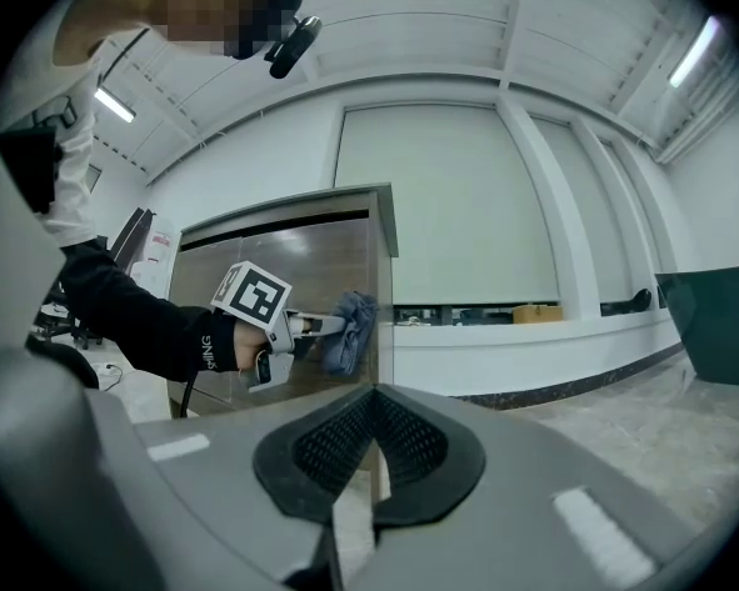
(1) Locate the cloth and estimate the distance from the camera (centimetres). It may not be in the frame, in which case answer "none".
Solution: (351, 326), 32.0 centimeters
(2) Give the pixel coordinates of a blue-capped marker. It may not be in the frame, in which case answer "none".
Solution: none
